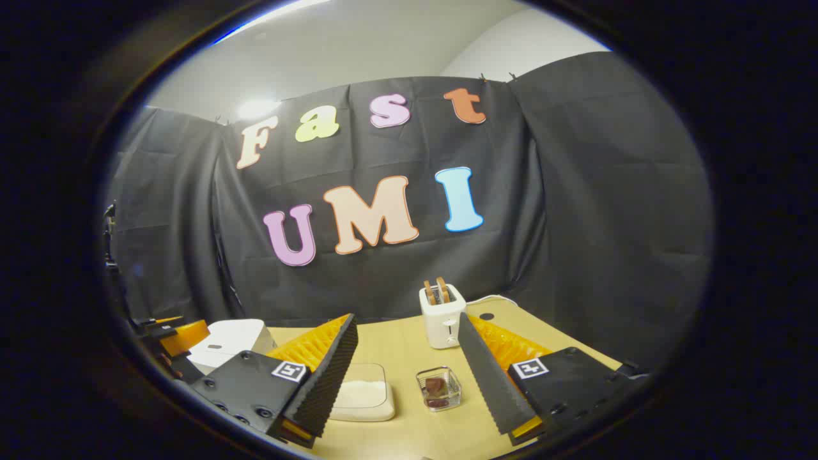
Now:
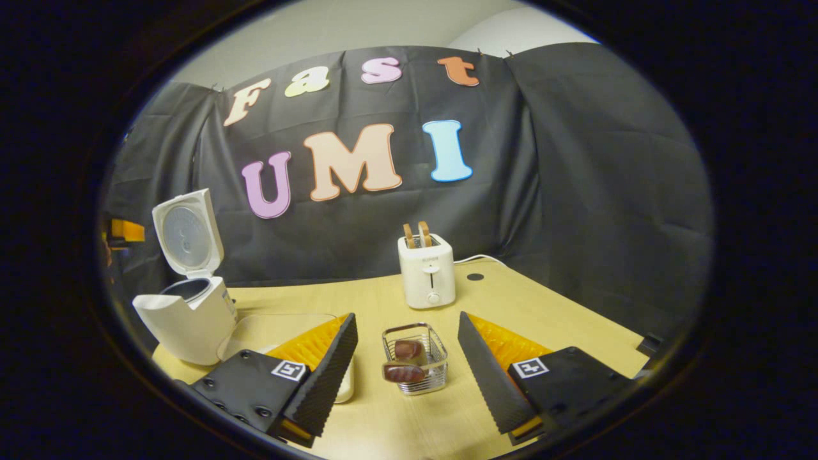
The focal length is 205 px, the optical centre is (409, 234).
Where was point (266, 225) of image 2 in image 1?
[293, 271]
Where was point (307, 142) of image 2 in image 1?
[326, 196]
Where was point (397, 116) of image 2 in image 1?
[410, 166]
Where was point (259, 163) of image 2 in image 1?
[281, 214]
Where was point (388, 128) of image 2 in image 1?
[403, 180]
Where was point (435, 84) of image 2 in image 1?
[442, 122]
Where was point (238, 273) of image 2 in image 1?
[269, 313]
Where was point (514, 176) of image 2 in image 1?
[522, 218]
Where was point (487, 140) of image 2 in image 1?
[497, 185]
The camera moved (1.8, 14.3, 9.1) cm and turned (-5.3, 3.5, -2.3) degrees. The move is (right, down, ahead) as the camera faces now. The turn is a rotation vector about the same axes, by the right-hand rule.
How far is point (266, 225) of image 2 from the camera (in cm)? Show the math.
Match in image 1: (293, 271)
Lens distortion: too large to triangulate
Depth ≈ 71.3 cm
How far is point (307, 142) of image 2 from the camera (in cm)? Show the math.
Match in image 1: (326, 196)
Lens distortion: too large to triangulate
Depth ≈ 68.8 cm
